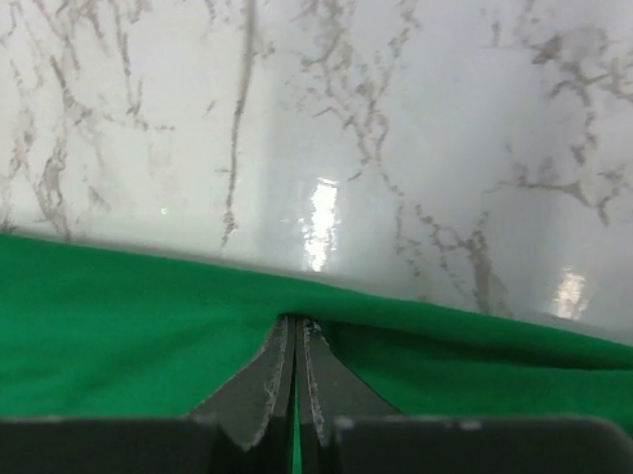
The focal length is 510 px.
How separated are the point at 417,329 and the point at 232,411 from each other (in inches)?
2.66

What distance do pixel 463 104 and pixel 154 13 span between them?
0.315ft

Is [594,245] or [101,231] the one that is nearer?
[594,245]

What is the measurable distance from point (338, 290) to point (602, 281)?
0.218 ft

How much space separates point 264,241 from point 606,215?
91 mm

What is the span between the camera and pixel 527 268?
129 mm

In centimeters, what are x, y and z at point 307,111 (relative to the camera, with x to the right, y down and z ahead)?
(-0.3, -3.5, 14.2)

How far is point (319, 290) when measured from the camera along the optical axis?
5.67 inches

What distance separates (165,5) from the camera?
151mm

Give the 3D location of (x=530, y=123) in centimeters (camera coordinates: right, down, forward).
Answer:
(5.2, -2.7, 12.3)

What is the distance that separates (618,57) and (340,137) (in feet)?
0.220

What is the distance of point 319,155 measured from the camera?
14.3cm

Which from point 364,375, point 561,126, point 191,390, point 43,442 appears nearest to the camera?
point 43,442

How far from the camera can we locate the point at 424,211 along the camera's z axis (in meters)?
0.136

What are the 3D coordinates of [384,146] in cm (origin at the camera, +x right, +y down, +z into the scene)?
(1.8, -2.4, 13.6)

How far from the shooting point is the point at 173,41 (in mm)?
152

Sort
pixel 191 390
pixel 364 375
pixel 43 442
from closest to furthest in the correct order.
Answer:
pixel 43 442
pixel 364 375
pixel 191 390

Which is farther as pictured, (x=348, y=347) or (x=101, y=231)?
(x=101, y=231)

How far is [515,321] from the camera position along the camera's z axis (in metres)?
0.127

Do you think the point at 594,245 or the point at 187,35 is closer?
the point at 594,245

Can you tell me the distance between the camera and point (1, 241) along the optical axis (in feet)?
0.620

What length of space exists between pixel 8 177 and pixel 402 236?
0.486 feet

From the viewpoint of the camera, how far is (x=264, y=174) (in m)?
0.149
